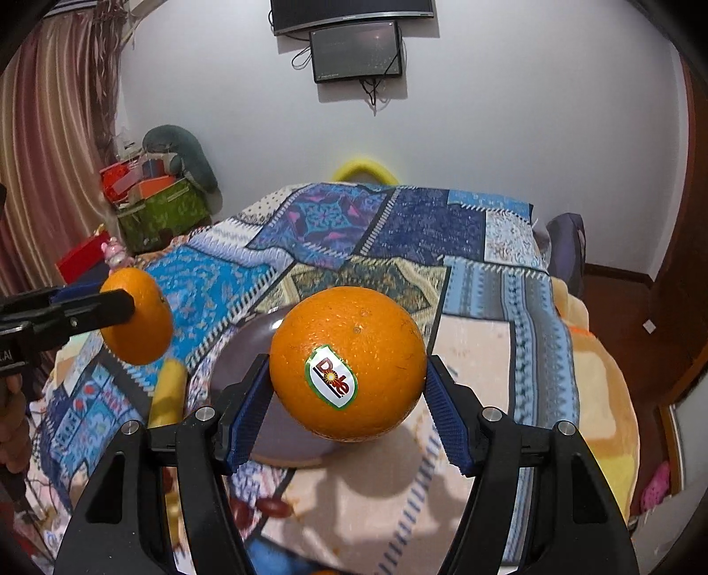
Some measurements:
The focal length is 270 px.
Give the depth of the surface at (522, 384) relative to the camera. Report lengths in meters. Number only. 0.226
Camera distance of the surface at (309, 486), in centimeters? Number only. 17.8
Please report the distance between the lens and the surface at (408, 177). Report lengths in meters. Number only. 1.211
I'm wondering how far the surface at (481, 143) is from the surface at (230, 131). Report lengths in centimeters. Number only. 129.2
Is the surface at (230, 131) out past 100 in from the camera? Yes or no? no
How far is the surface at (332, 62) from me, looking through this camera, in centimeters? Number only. 86.4
